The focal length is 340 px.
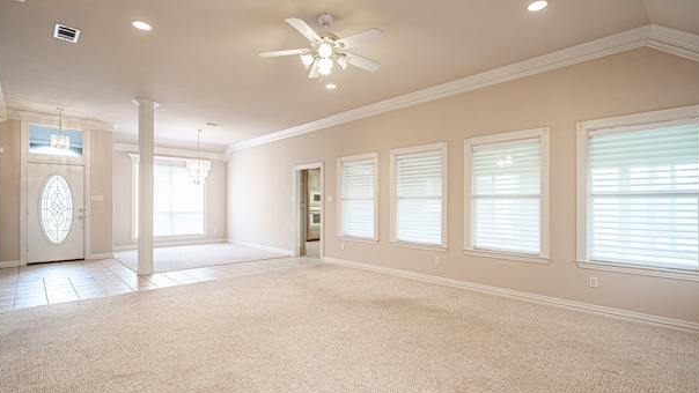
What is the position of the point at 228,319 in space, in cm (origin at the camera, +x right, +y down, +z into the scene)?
(-127, 130, 358)

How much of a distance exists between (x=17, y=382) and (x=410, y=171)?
4.96 m

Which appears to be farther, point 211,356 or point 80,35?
point 80,35

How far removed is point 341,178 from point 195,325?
3980 mm

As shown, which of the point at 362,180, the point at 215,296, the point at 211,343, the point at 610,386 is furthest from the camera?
the point at 362,180

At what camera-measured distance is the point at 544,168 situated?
13.7ft

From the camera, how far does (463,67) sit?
14.5 ft

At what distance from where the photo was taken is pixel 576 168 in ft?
12.9

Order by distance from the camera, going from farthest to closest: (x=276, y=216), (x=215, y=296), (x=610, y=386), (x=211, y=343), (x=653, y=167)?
(x=276, y=216)
(x=215, y=296)
(x=653, y=167)
(x=211, y=343)
(x=610, y=386)

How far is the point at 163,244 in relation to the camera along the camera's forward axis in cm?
921

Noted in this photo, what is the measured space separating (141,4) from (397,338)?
3708mm

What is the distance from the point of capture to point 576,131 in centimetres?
393

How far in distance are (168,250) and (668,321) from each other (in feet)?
30.3

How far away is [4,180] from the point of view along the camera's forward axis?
6.26 meters

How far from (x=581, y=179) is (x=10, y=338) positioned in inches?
232

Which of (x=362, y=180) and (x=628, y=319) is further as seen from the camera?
(x=362, y=180)

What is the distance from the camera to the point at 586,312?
382cm

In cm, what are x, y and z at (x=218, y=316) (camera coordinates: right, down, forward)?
(-142, 130, 369)

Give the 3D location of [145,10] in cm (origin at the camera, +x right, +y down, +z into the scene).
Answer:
(-183, -166, 306)

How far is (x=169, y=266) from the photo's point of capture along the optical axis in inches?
252

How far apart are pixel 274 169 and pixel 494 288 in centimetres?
568

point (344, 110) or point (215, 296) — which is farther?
point (344, 110)

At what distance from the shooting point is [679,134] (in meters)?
3.39
